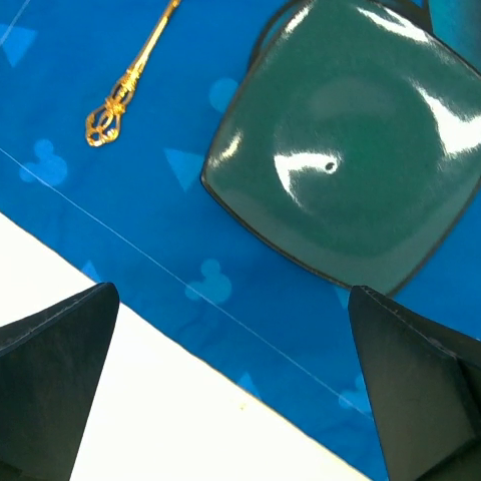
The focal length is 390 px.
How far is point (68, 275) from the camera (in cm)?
31.0
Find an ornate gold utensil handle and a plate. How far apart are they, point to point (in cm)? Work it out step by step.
Ornate gold utensil handle: at (131, 80), depth ≈ 29.0 cm
Plate: at (362, 150), depth ≈ 28.6 cm
Difference in the image plane ≈ 17.8 cm
Depth difference = 29.0 - 28.6 = 0.4 cm
Straight-line distance = √(difference in the image plane² + depth difference²) = √(17.8² + 0.4²) = 17.8 cm
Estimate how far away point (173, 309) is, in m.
0.311
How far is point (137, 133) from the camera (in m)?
0.295
